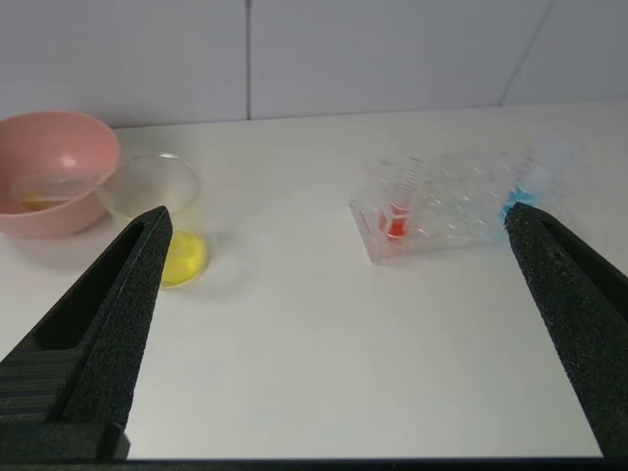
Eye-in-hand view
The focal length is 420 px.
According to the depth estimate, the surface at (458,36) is 55.3 cm from the camera.
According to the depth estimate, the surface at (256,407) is 35.3 cm from the camera.
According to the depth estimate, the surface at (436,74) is 59.3 cm from the camera.
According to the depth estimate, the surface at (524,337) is 42.4 cm from the camera.
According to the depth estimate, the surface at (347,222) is 49.3 cm from the camera.
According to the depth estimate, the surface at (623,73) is 67.9 cm from the camera.
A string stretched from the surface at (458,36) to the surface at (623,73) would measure 33.3 cm.
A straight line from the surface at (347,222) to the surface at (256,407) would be 22.9 cm long.
